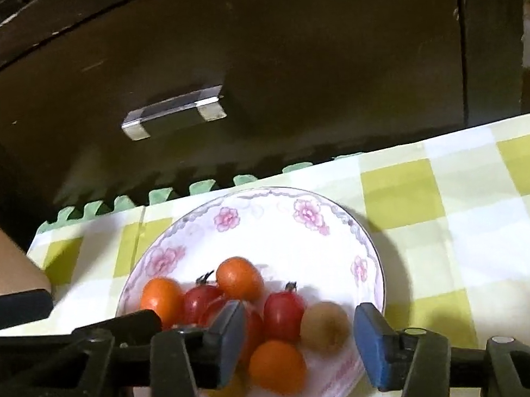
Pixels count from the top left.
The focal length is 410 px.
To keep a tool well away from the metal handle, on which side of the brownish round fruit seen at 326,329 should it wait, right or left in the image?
right
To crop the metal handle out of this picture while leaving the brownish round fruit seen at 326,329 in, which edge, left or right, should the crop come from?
left
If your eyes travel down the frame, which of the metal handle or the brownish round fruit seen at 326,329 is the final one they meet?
the brownish round fruit
